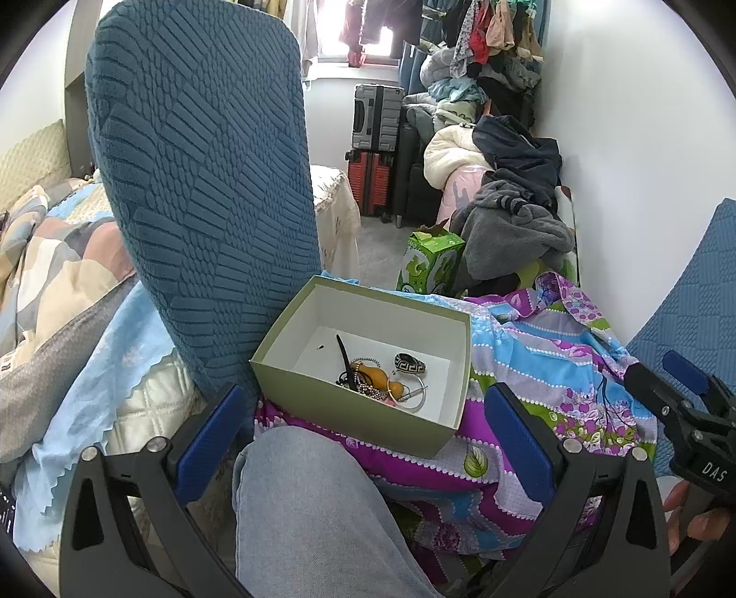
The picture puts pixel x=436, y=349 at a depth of 44 cm.
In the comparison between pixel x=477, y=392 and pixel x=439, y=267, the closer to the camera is pixel x=477, y=392.
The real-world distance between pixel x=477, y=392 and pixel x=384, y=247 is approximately 120 cm.
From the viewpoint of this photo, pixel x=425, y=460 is 32 cm away.
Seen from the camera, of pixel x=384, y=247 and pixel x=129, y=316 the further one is pixel x=384, y=247.
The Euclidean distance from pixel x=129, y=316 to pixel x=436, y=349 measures 43 cm.
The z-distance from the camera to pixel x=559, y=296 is 66 cm.
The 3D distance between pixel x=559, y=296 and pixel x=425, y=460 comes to 62 cm.
